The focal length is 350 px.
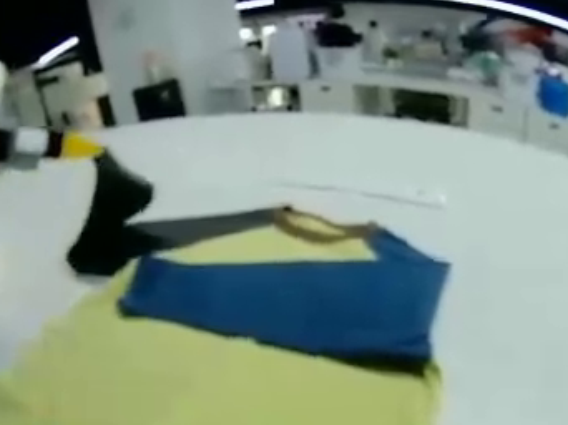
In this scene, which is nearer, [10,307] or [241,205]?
[10,307]

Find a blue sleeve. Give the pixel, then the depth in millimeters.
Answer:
(288, 302), 306 millimeters

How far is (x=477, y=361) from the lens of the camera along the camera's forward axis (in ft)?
0.761

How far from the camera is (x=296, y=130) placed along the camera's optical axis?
929 millimetres

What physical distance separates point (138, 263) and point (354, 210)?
0.951 ft

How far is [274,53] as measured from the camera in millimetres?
2456

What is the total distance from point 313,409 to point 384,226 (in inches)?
10.75

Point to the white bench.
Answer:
(555,259)

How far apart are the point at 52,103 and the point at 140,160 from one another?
5.875 meters

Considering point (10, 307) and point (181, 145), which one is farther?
point (181, 145)

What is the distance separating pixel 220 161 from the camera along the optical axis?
2.405 ft

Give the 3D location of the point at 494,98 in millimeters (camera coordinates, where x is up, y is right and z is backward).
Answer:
(821, 1383, -1932)

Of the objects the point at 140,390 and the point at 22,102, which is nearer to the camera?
the point at 140,390

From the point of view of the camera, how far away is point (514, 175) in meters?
0.601

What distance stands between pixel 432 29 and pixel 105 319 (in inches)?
263.33

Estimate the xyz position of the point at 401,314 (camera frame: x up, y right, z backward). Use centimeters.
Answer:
(-8.1, 10.0, -27.4)

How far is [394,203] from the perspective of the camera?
493mm

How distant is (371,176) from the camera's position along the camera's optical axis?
58.5 centimetres

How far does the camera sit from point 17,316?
319 millimetres
